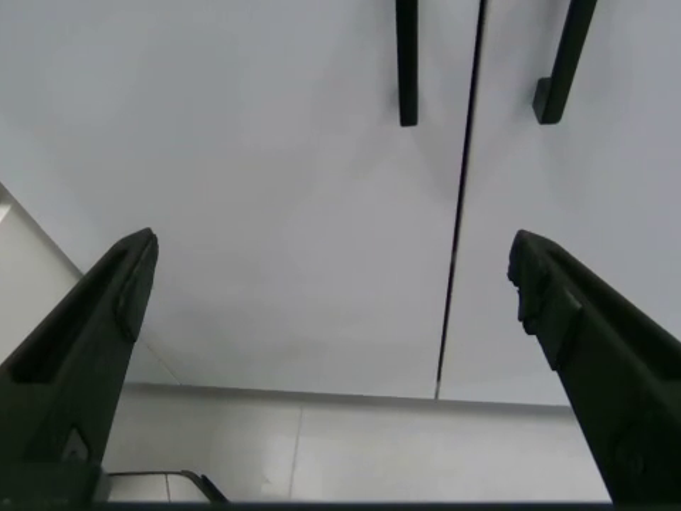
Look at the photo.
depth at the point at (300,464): 71.2 cm
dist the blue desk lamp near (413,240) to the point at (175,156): blue desk lamp not found
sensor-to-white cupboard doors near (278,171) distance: 34.9 cm
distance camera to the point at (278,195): 36.9 cm
